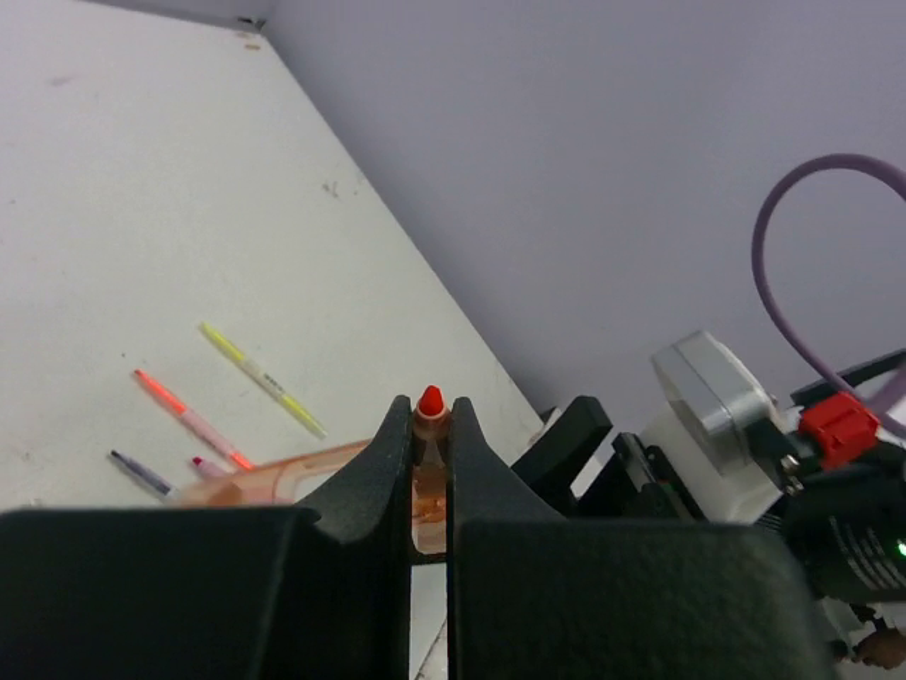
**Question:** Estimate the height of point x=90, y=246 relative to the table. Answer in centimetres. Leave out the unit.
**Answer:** 0.0

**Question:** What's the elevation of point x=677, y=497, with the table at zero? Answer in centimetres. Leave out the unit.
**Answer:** 30.6

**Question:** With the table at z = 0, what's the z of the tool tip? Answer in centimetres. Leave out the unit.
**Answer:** 29.6

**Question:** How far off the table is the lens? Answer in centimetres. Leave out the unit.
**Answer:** 38.9

